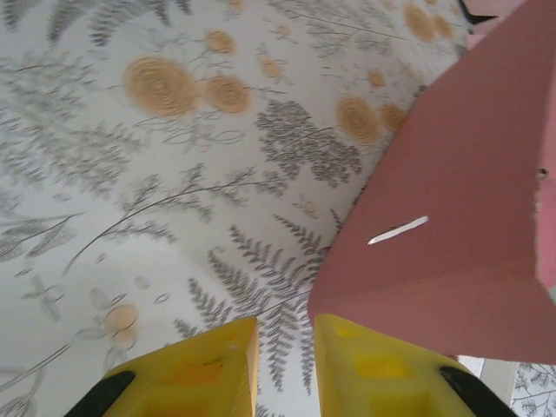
is point (220, 286) further away than 100 millimeters from cam
(Y/N) Answer: Y.
how far is point (220, 286) from point (409, 285) in real life
I need it in mm. Answer: 100
depth from camera for point (133, 227)
I need it in mm. Answer: 170
